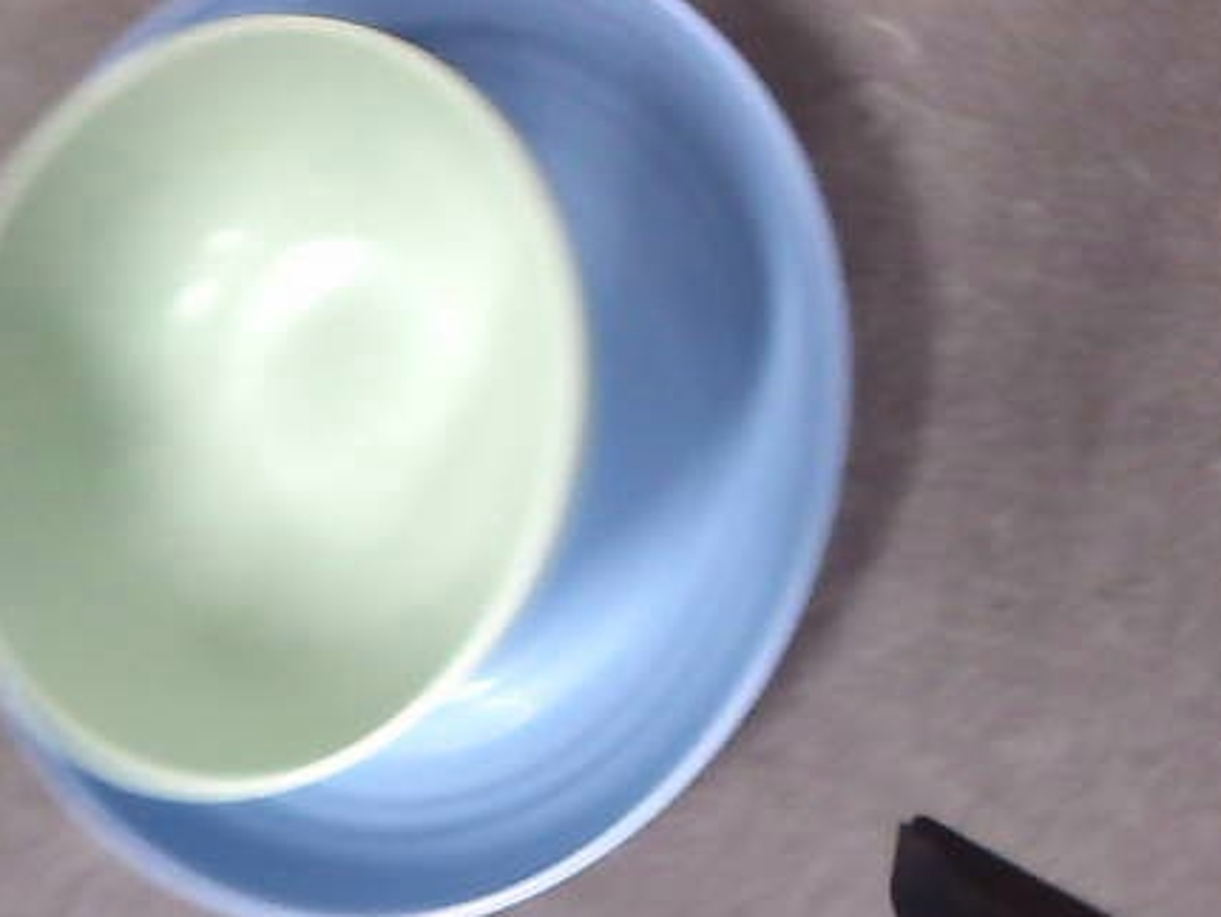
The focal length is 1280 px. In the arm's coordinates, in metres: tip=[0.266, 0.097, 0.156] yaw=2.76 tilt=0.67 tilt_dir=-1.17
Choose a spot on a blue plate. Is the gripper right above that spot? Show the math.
Blue plate: at (714, 390)
Going straight down, the gripper lands at: (777, 769)
Offset right in the picture ~ -0.011 m
Offset up in the picture ~ 0.073 m
Picture right, in the arm's axes = (cos(yaw), sin(yaw)) = (cos(2.76), sin(2.76)) = (-0.928, 0.372)
Picture up, in the arm's axes = (-sin(yaw), cos(yaw)) = (-0.372, -0.928)
Move = offset right * picture right + offset up * picture up = -0.011 * (-0.928, 0.372) + 0.073 * (-0.372, -0.928) = (-0.017, -0.072) m
Goal = tip + move = (0.266, 0.097) + (-0.017, -0.072) = (0.249, 0.025) m
Length of the move = sqrt((-0.017)**2 + (-0.072)**2) = 0.074 m
Lined up (within 0.02 m)? 0.074 >= 0.02, so no
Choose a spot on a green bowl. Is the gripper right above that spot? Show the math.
Green bowl: at (254, 396)
Going straight down, the gripper lands at: (777, 769)
Offset right in the picture ~ -0.115 m
Offset up in the picture ~ 0.080 m
Picture right, in the arm's axes = (cos(yaw), sin(yaw)) = (cos(2.76), sin(2.76)) = (-0.928, 0.372)
Picture up, in the arm's axes = (-sin(yaw), cos(yaw)) = (-0.372, -0.928)
Move = offset right * picture right + offset up * picture up = -0.115 * (-0.928, 0.372) + 0.080 * (-0.372, -0.928) = (0.077, -0.117) m
Goal = tip + move = (0.266, 0.097) + (0.077, -0.117) = (0.343, -0.020) m
Length of the move = sqrt(0.077**2 + (-0.117)**2) = 0.140 m
Lined up (within 0.02 m)? 0.140 >= 0.02, so no
